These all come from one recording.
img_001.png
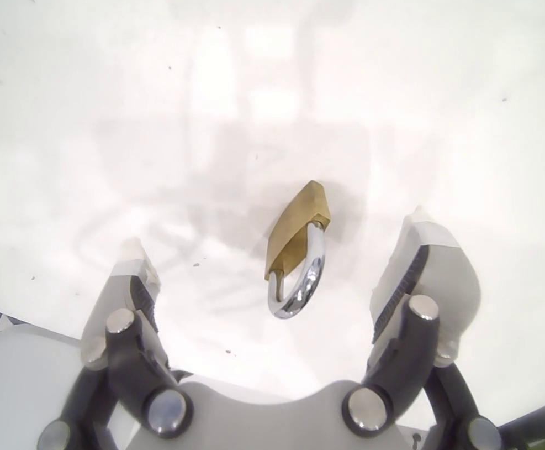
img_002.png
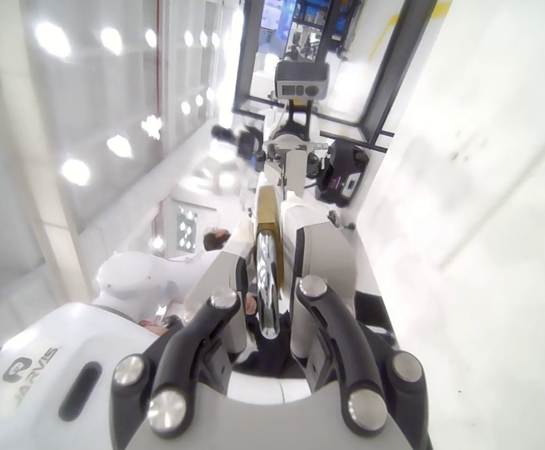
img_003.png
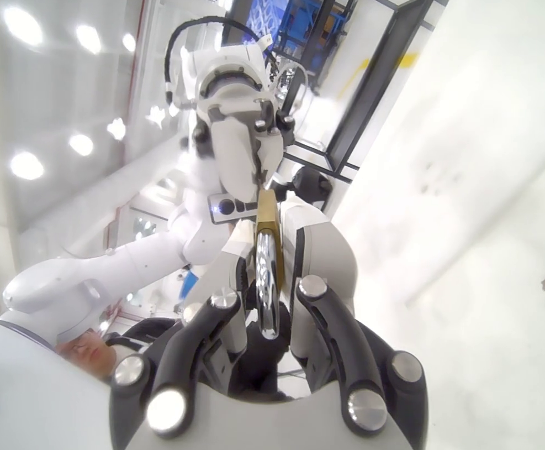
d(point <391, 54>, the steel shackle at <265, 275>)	137 cm
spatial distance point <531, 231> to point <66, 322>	60 cm
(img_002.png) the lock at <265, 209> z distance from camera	12 cm
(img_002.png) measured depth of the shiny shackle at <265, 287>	11 cm
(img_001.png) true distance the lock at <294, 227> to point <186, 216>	7 cm
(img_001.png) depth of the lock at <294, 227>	12 cm
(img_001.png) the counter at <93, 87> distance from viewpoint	11 cm
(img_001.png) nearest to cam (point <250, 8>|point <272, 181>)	point <250, 8>
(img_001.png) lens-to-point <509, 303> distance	18 cm
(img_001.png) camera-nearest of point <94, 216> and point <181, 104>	point <181, 104>
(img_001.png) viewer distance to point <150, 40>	10 cm
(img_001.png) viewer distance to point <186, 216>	15 cm
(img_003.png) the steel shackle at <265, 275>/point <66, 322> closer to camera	the steel shackle at <265, 275>
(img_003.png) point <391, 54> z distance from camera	112 cm
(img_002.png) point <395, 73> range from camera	116 cm
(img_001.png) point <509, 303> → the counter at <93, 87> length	28 cm
